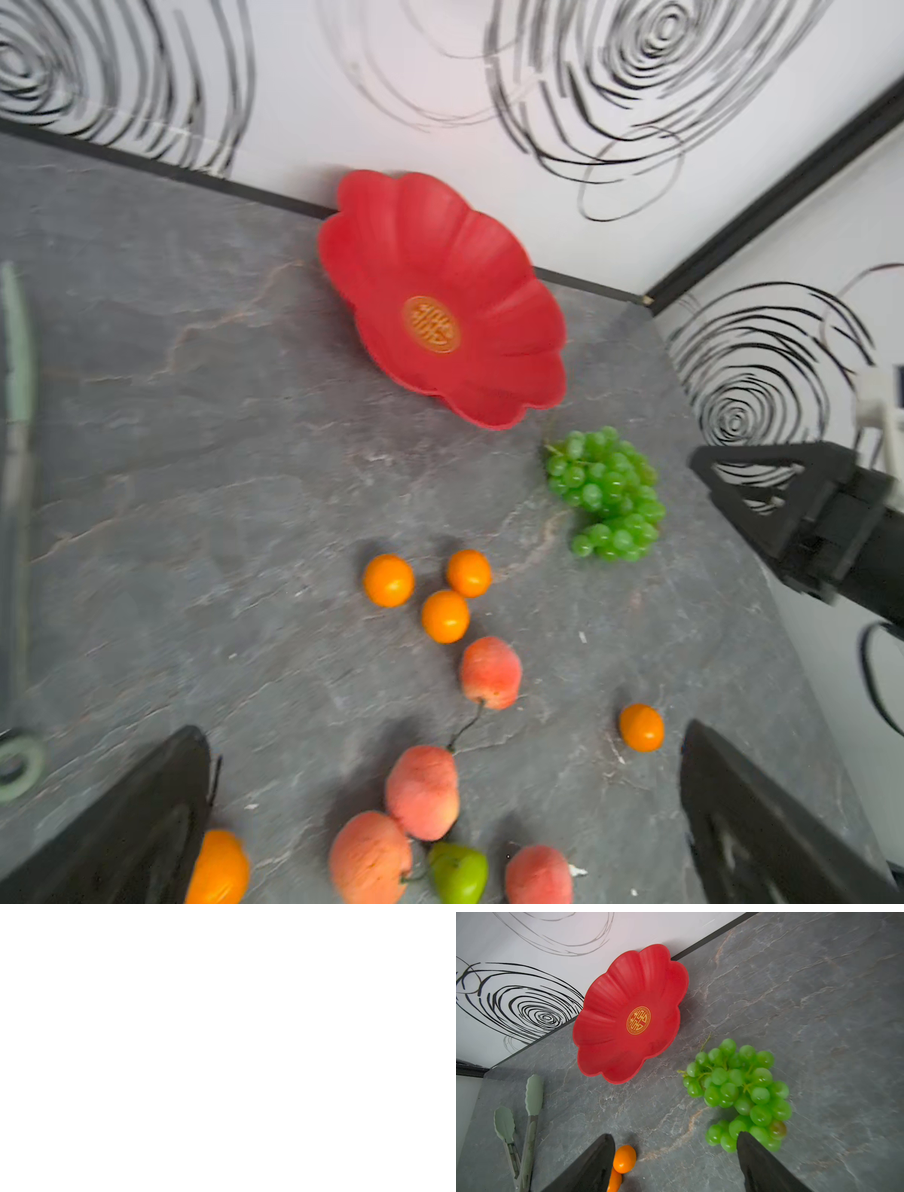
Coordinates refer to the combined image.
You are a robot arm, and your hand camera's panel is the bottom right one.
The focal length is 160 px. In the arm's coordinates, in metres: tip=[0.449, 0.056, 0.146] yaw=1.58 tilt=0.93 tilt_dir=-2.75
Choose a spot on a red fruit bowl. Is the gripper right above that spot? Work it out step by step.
Red fruit bowl: pixel (611, 1028)
Where the gripper would land: (713, 1128)
Gap right in the picture ≈ -0.211 m
Gap up in the picture ≈ 0.184 m
Picture right, in the arm's axes = (cos(yaw), sin(yaw)) = (cos(1.58), sin(1.58)) = (-0.009, 1.000)
Picture up, in the arm's axes = (-sin(yaw), cos(yaw)) = (-1.000, -0.009)
Move = gap right * picture right + gap up * picture up = -0.211 * (-0.009, 1.000) + 0.184 * (-1.000, -0.009) = (-0.182, -0.213) m
Target = tip + move = (0.449, 0.056) + (-0.182, -0.213) = (0.267, -0.157) m
Length of the move = sqrt((-0.182)^2 + (-0.213)^2) = 0.280 m
Lined up (within 0.02 m)? 0.280 >= 0.02, so no
